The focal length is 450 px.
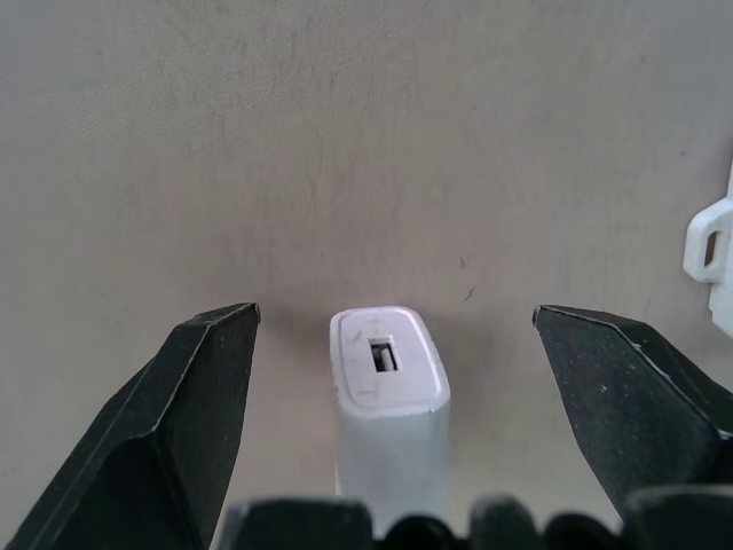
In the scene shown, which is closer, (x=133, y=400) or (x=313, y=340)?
(x=133, y=400)

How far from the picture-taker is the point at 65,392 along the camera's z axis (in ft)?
0.391

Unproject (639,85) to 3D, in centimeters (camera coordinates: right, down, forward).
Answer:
(6.4, -4.3, 10.3)

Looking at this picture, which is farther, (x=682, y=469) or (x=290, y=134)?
(x=290, y=134)

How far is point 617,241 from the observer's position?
11.7 cm

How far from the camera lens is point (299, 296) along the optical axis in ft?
0.370

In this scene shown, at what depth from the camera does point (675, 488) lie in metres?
0.064

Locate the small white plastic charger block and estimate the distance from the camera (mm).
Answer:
(389,391), 90 mm

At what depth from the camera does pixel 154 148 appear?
3.76 inches

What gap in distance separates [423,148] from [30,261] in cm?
9.4

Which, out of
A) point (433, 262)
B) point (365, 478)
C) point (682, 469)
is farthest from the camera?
point (433, 262)

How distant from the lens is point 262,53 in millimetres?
90

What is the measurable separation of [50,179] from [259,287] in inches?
1.97

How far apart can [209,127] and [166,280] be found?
0.038 m

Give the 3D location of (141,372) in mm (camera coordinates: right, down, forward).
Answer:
(-33, 15, 68)

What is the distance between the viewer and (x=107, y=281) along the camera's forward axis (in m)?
0.107

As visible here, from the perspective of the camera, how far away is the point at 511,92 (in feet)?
0.326

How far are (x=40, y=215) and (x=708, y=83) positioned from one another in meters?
0.155
